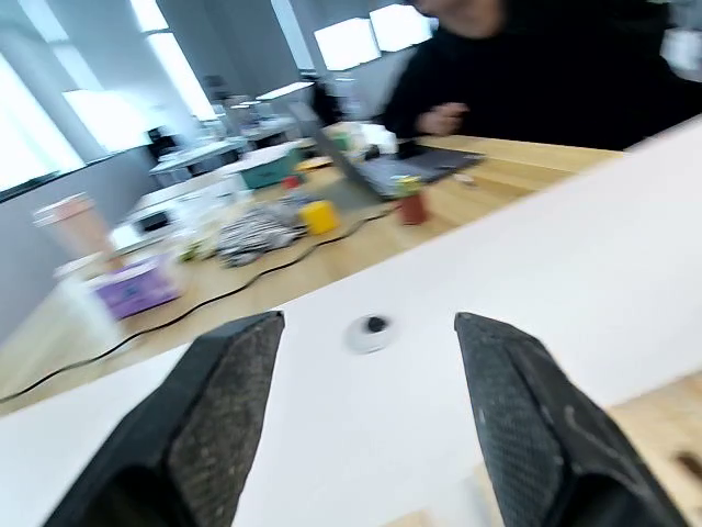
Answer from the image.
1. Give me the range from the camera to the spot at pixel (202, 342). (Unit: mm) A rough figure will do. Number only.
70
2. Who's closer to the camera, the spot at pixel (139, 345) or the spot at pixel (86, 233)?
spot at pixel (139, 345)
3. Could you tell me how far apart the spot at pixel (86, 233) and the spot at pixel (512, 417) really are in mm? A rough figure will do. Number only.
962
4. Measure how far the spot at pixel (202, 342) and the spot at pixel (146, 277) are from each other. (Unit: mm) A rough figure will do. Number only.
598
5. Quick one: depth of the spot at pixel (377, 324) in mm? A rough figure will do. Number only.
349
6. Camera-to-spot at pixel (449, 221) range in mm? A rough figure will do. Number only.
515
